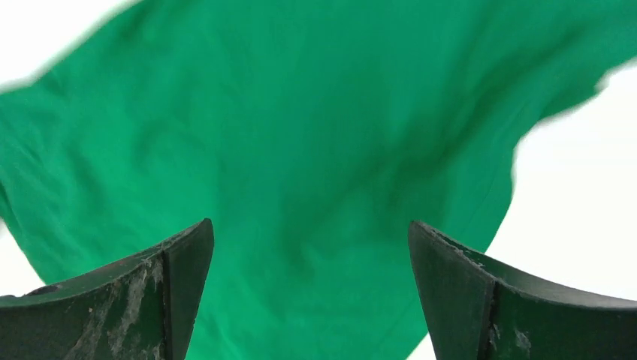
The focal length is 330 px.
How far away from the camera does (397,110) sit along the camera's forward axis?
0.220 m

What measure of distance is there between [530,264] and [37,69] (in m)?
0.453

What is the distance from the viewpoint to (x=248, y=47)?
0.819ft

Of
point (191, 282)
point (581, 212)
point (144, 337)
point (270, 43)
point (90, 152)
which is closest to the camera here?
point (144, 337)

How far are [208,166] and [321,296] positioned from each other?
0.136 meters

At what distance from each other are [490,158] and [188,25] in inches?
9.90

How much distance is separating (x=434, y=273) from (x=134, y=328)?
96 millimetres

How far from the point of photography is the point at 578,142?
0.627 feet

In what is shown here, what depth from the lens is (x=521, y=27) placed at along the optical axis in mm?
197

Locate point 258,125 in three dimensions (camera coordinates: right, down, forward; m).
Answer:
(-0.047, -0.043, 0.249)

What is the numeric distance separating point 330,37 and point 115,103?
0.202m

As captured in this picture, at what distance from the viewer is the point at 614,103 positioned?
18.5cm

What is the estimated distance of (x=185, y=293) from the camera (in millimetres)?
115

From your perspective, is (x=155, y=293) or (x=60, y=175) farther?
(x=60, y=175)

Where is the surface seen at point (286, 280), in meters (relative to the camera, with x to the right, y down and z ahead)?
(-0.025, 0.075, 0.248)

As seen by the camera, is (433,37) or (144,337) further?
(433,37)

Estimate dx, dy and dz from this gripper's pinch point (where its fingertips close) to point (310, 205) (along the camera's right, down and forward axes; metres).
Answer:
(-0.002, -0.004, 0.091)

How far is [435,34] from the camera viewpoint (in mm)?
211

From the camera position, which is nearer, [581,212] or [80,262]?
[581,212]

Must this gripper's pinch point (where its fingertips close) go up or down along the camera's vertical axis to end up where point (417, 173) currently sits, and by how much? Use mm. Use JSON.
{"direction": "up", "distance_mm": 26}

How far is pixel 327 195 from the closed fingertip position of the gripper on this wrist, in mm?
88

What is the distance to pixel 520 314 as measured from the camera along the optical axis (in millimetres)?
68

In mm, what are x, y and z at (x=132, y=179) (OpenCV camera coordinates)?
(-165, -2, 286)

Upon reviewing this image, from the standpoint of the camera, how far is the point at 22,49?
319mm

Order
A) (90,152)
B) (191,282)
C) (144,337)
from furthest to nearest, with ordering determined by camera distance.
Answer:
(90,152)
(191,282)
(144,337)

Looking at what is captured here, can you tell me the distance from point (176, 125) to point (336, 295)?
18.8cm

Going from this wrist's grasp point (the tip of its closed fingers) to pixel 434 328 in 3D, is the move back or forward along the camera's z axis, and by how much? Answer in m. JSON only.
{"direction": "back", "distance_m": 0.032}
